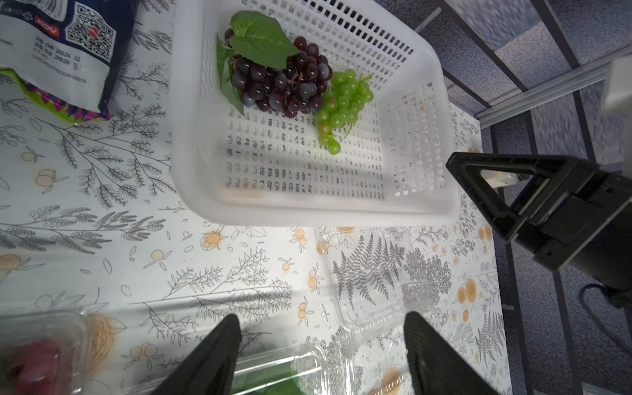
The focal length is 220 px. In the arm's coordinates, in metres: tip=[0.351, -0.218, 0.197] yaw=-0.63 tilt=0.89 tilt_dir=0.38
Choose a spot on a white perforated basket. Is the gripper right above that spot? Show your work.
White perforated basket: at (255, 171)
Going straight down, the gripper lands at: (229, 282)
Error right in the image ≈ 0.019 m
Error up in the image ≈ 0.119 m
Image right, in the arm's axes = (cos(yaw), sin(yaw)) = (cos(-0.63), sin(-0.63)) = (0.808, -0.589)
Image up, in the arm's axes = (-sin(yaw), cos(yaw)) = (0.589, 0.808)
Move = error right × image right + error up × image up = 0.019 × (0.808, -0.589) + 0.119 × (0.589, 0.808) = (0.085, 0.085) m
Goal = tip + move = (0.351, -0.218) + (0.085, 0.085) = (0.436, -0.133) m
Distance to move = √(0.085² + 0.085²) = 0.120 m
Lined up (within 0.02 m)? 0.120 ≥ 0.02, so no
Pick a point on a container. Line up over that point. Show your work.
Container: at (58, 343)
Going straight down, the gripper lands at: (229, 282)
Error right in the image ≈ -0.121 m
Error up in the image ≈ -0.035 m
Image right, in the arm's axes = (cos(yaw), sin(yaw)) = (cos(-0.63), sin(-0.63)) = (0.808, -0.589)
Image up, in the arm's axes = (-sin(yaw), cos(yaw)) = (0.589, 0.808)
Move = error right × image right + error up × image up = -0.121 × (0.808, -0.589) + (-0.035) × (0.589, 0.808) = (-0.118, 0.043) m
Goal = tip + move = (0.351, -0.218) + (-0.118, 0.043) = (0.233, -0.175) m
Distance to move = √((-0.118)² + 0.043²) = 0.126 m
Already lined up (within 0.02 m)? 0.126 ≥ 0.02, so no
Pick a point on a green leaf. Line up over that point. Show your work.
Green leaf: at (260, 41)
Going straight down, the gripper lands at: (229, 282)
Error right in the image ≈ -0.003 m
Error up in the image ≈ 0.237 m
Image right, in the arm's axes = (cos(yaw), sin(yaw)) = (cos(-0.63), sin(-0.63)) = (0.808, -0.589)
Image up, in the arm's axes = (-sin(yaw), cos(yaw)) = (0.589, 0.808)
Move = error right × image right + error up × image up = -0.003 × (0.808, -0.589) + 0.237 × (0.589, 0.808) = (0.137, 0.193) m
Goal = tip + move = (0.351, -0.218) + (0.137, 0.193) = (0.488, -0.025) m
Distance to move = √(0.137² + 0.193²) = 0.237 m
Already lined up (within 0.02 m)? 0.237 ≥ 0.02, so no
